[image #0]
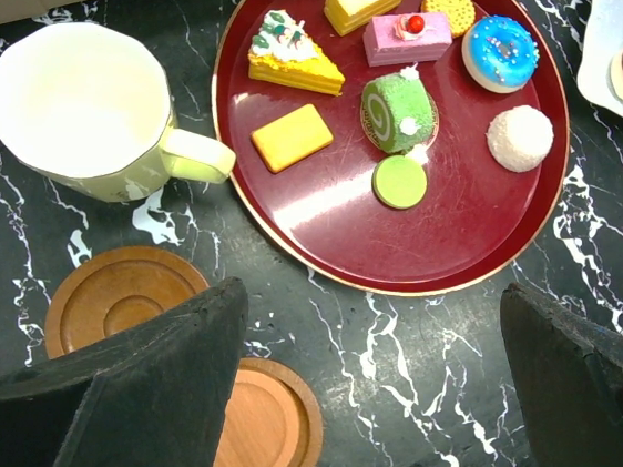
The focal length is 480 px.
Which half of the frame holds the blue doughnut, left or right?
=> Right
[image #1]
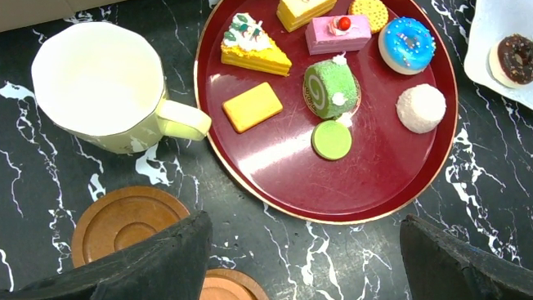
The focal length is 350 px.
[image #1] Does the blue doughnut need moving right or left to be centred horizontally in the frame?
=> Left
